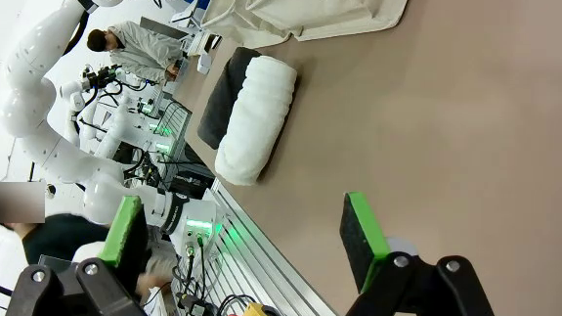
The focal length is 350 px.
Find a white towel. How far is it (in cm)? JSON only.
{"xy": [265, 96], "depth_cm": 55.1}
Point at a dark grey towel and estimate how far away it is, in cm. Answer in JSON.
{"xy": [213, 125], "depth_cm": 70.9}
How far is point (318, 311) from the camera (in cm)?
52.8
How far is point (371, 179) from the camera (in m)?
0.356
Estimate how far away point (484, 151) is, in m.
0.246
